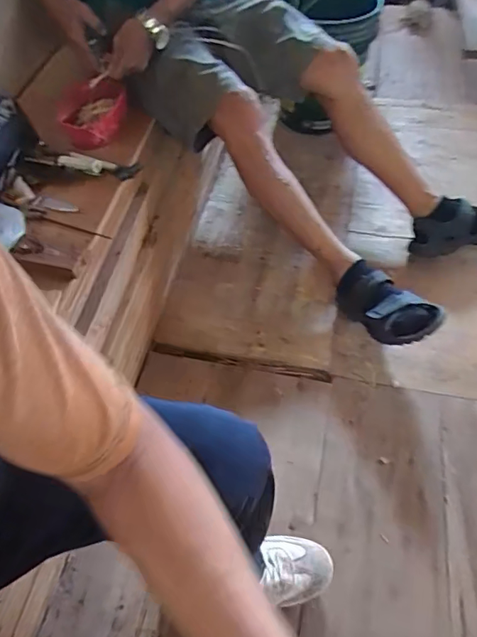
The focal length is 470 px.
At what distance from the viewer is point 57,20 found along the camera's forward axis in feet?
3.333

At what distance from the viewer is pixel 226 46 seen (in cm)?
108.1

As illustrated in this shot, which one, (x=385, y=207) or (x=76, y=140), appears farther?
(x=385, y=207)

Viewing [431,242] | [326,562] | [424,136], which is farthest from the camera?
[424,136]

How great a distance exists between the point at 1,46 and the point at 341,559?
1306 mm

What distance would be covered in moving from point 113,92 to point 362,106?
0.555 meters

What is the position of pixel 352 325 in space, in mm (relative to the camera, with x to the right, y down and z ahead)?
(252, 15, 1052)

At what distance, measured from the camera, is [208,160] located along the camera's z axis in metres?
1.369

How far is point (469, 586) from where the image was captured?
0.752 metres

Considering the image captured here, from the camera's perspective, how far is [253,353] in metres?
1.025

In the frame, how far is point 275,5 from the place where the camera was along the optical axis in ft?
3.823

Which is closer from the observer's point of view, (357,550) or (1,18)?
(357,550)

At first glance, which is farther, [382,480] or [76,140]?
[76,140]

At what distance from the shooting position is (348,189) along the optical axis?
134.7cm

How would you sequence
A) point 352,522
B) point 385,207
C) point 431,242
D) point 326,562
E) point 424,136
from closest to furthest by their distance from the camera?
point 326,562, point 352,522, point 431,242, point 385,207, point 424,136

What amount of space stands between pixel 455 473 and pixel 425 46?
179.0 cm

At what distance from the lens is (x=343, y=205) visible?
4.317ft

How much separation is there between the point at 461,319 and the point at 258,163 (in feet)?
1.834

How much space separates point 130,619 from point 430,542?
50.3 centimetres

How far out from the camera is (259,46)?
108.1 centimetres

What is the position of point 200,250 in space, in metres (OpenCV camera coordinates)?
(-0.101, -0.180, 1.263)

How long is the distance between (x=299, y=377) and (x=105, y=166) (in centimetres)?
57.9

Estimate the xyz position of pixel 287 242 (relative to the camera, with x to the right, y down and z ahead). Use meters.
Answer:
(0.127, -0.197, 1.226)
